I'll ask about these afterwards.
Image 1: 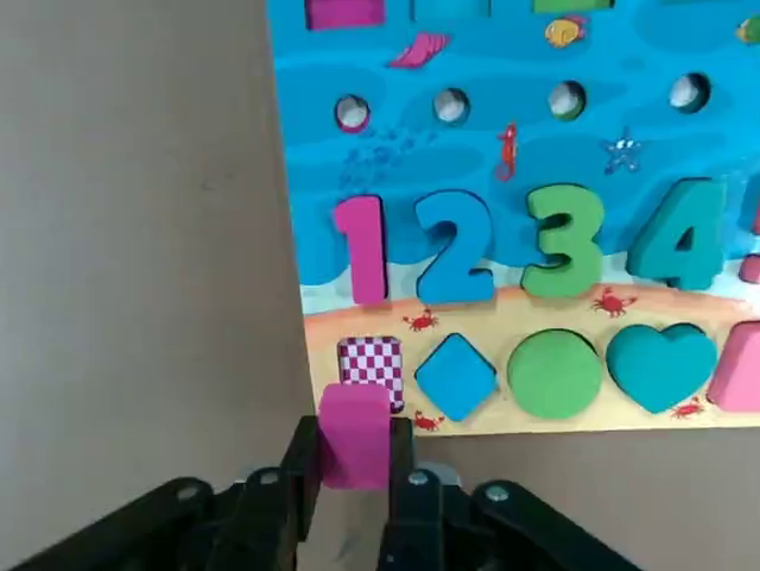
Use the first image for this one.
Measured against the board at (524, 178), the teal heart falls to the right in the image.
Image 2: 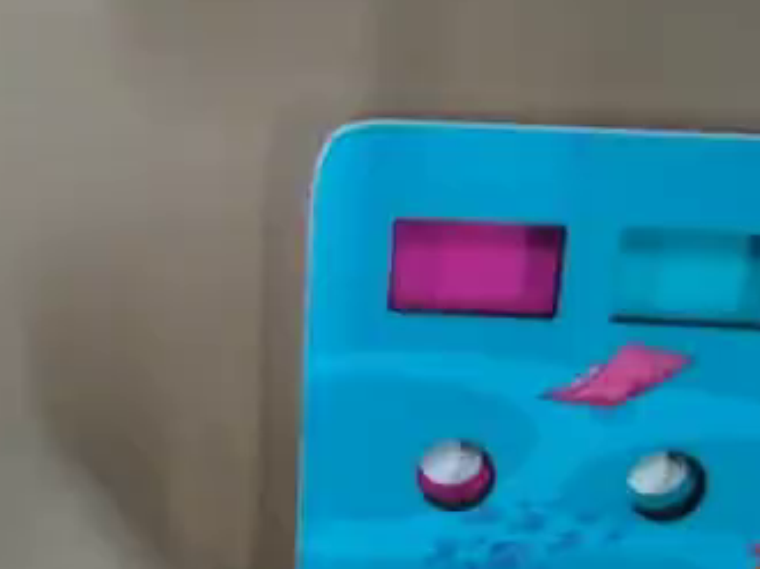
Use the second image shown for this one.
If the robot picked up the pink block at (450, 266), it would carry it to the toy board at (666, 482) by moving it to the right in the frame.
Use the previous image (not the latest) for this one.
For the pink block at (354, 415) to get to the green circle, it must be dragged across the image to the right.
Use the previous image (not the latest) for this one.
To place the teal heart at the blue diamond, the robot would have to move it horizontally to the left in the image.
